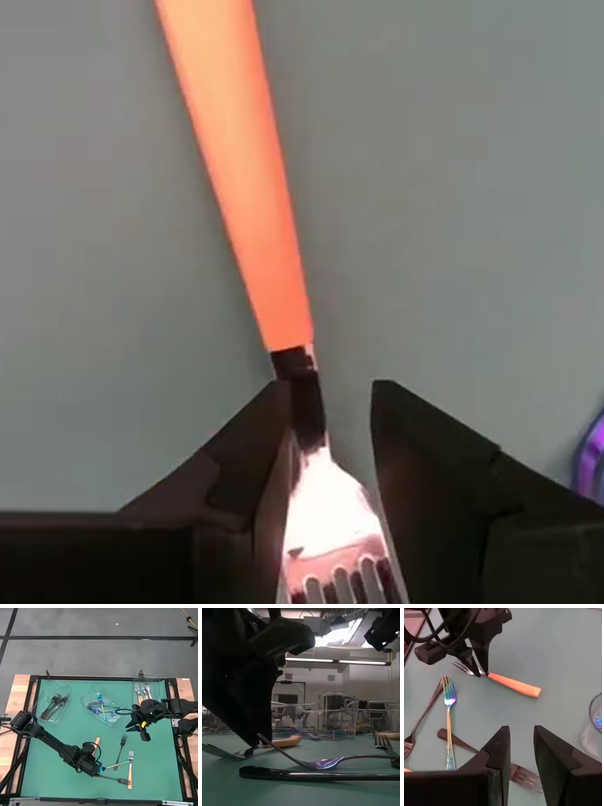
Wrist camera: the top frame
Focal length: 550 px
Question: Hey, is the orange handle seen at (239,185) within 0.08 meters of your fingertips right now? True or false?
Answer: True.

